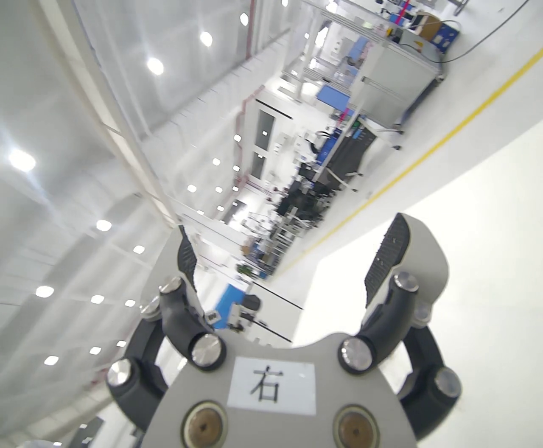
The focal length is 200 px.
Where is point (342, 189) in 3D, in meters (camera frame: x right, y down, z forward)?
(1.507, -0.526, 4.452)

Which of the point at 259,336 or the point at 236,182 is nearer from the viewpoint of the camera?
the point at 259,336

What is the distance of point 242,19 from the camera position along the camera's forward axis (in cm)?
446.4

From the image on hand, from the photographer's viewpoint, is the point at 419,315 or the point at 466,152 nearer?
the point at 419,315

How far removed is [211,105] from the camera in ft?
15.167

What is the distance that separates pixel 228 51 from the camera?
473.1 centimetres

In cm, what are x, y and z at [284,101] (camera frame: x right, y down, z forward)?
(30.3, -335.7, 607.9)

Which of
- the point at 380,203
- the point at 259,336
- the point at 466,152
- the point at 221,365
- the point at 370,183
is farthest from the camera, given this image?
the point at 370,183

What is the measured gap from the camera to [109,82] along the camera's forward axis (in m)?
2.542

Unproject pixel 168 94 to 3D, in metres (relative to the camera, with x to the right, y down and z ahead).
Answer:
(-2.161, -2.418, 4.049)

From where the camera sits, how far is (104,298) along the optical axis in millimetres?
4584

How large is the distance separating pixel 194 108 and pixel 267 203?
387.5 centimetres

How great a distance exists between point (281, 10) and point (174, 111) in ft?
13.237

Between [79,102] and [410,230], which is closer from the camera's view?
[410,230]

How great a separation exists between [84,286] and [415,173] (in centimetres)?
604.9

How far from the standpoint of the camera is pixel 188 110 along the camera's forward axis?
168.33 inches

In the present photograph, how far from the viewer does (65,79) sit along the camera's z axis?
232.0 centimetres

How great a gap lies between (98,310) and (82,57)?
5308mm

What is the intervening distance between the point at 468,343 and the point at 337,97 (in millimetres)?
4141

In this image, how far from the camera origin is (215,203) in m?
7.458

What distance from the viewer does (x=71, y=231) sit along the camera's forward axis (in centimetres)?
303.2

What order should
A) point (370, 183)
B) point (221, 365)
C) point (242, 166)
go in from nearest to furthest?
point (221, 365), point (370, 183), point (242, 166)

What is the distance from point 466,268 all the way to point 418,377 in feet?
1.109
